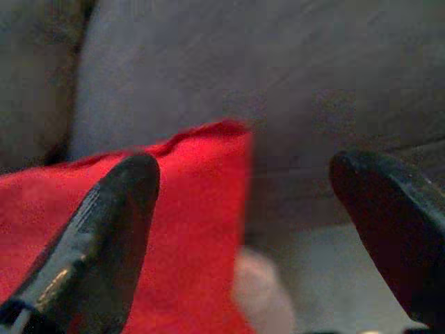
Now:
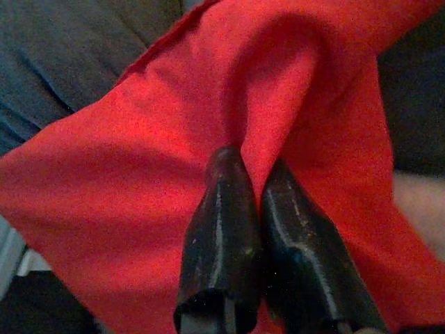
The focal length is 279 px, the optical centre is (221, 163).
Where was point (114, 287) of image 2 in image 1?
out of view
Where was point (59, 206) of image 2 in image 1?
out of view
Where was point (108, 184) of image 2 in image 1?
out of view
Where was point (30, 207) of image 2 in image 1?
out of view
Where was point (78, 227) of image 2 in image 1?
out of view
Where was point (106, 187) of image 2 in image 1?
out of view
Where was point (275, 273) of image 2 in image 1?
on the gripper
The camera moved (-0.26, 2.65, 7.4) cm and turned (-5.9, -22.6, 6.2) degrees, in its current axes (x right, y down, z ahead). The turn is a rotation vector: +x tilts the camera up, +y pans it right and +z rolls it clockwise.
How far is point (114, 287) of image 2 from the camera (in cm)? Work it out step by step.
Same point in image 1: out of view, so can't triangulate
Estimated depth ≈ 12.1 cm
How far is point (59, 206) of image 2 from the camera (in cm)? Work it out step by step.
Same point in image 1: out of view, so can't triangulate
Estimated depth ≈ 12.4 cm
